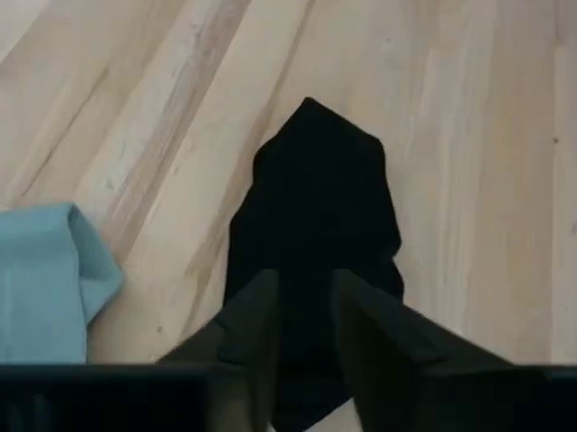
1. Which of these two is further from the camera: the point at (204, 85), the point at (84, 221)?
the point at (204, 85)
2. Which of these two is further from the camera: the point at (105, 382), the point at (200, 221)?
the point at (200, 221)
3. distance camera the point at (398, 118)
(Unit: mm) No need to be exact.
270 mm
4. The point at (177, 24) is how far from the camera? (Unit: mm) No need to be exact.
284 mm
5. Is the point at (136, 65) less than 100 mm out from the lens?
no
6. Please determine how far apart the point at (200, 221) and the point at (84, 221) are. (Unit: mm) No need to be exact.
64 mm
